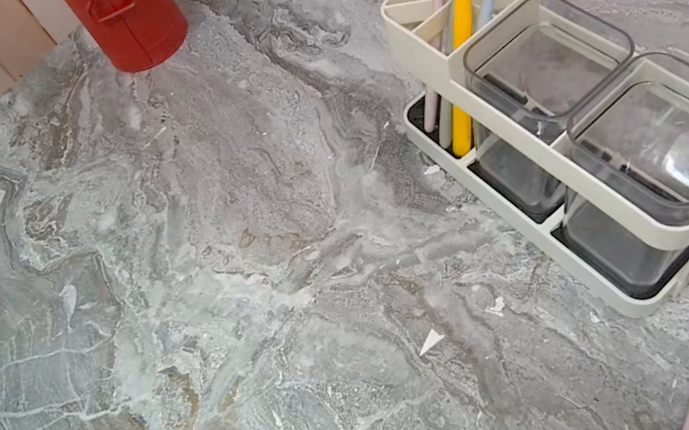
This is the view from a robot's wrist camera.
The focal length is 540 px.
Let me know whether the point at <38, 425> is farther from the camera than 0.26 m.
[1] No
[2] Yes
2
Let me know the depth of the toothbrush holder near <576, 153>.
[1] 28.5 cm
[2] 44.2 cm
1
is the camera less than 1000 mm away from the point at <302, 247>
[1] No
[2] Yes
2
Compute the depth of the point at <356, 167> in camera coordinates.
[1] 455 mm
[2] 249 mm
1
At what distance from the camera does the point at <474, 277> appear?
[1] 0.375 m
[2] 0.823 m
1
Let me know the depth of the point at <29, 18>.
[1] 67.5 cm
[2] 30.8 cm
1
